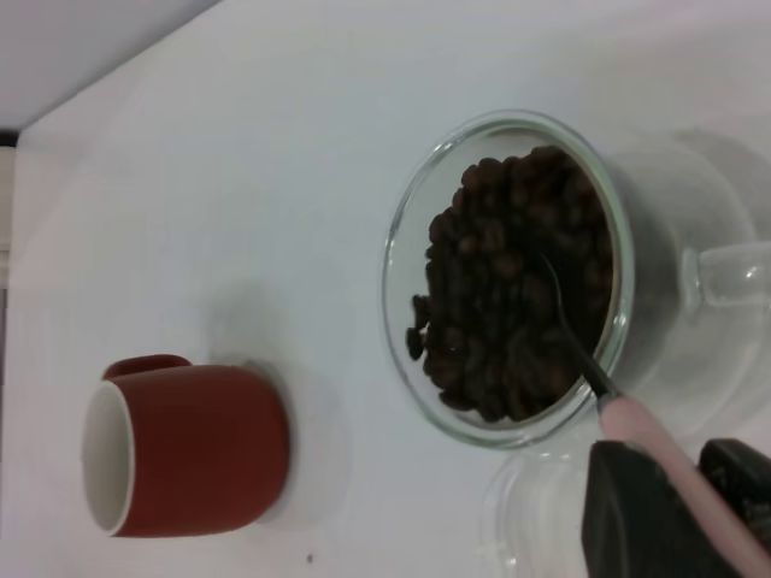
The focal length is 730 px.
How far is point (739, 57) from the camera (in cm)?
22.2
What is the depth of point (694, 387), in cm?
22.7
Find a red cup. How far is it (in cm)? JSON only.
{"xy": [186, 442], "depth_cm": 36.1}
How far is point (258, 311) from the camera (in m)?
0.44
